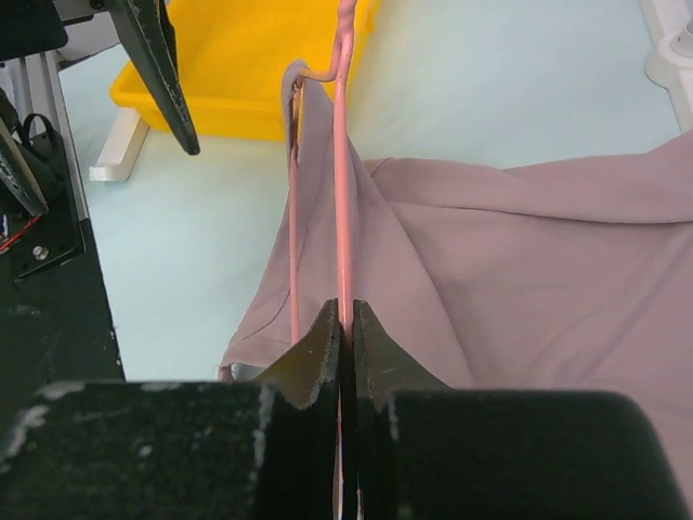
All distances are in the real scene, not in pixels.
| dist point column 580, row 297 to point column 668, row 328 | 0.06 m |
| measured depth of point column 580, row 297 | 0.32 m |
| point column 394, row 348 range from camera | 0.10 m |
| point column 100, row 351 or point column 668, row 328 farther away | point column 100, row 351 |
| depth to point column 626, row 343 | 0.30 m |
